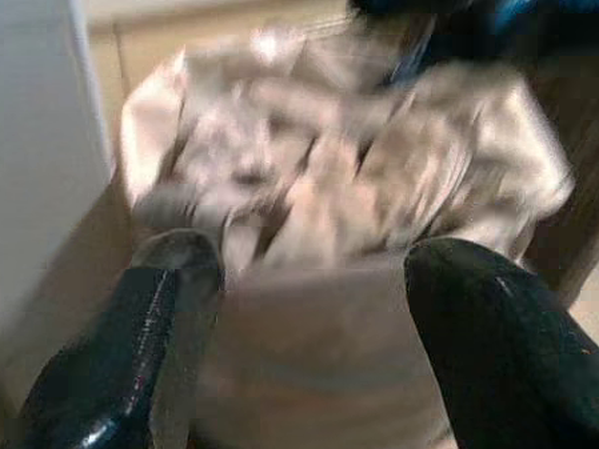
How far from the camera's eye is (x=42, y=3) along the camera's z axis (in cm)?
29.4

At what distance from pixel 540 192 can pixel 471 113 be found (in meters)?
0.10

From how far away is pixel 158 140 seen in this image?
440mm

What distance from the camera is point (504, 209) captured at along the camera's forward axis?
0.42m

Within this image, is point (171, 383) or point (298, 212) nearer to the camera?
point (171, 383)

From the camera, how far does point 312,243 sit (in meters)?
0.34

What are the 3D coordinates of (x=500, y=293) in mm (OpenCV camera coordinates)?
(27, 9, 75)

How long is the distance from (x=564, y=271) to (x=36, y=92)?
0.57 metres

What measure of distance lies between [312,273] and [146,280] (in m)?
0.27

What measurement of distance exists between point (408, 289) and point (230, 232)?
0.24 meters

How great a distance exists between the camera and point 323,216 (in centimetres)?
35.8

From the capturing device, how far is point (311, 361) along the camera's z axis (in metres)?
0.39

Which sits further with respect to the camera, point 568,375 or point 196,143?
point 196,143

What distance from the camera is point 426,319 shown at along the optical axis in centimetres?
9.9

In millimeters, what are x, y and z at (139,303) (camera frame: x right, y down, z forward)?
(-21, 10, 69)

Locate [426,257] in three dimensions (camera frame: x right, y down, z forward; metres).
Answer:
(0.023, 0.006, 0.100)

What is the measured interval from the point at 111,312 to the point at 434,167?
1.345 ft

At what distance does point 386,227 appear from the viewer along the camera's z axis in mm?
393

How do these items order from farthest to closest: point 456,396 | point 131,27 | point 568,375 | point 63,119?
point 131,27 → point 63,119 → point 456,396 → point 568,375

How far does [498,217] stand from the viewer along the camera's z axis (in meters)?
0.42

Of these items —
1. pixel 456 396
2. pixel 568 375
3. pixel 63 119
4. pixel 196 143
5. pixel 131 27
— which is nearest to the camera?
pixel 568 375

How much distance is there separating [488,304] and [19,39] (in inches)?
12.35
